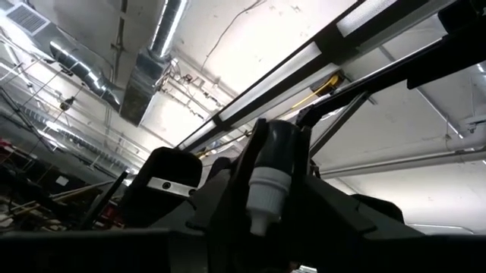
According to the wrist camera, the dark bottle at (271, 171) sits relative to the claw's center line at 0.011 metres up.
